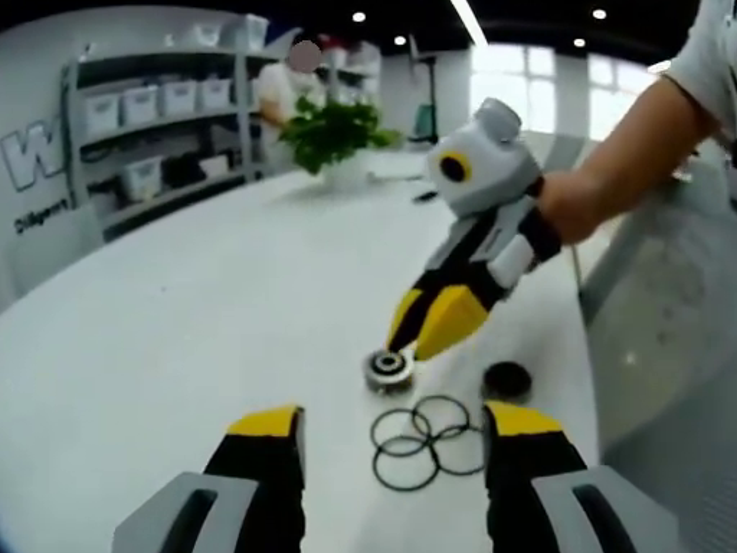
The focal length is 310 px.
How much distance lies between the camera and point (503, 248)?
0.559ft

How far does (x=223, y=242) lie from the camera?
60.3cm

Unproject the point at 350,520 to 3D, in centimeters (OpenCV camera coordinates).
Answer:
(-1.4, 15.0, 14.4)

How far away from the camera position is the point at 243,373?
266mm

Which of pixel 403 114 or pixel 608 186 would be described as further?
pixel 403 114

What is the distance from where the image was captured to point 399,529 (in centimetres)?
13.6

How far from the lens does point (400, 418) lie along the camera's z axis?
21.5 cm

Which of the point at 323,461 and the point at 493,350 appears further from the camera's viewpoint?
the point at 493,350

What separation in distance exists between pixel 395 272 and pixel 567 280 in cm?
24.8

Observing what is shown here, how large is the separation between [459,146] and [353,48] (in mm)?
4571

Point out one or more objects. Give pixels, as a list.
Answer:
- rings (425, 437)

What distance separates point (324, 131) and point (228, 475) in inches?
34.22

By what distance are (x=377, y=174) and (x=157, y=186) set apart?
69.96 inches

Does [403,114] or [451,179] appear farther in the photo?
[403,114]

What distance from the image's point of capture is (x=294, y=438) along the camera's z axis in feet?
0.278

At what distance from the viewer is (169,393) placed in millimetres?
237

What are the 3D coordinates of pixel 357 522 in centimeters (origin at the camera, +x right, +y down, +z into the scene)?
(-1.0, 15.0, 14.3)

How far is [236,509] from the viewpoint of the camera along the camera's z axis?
48 millimetres
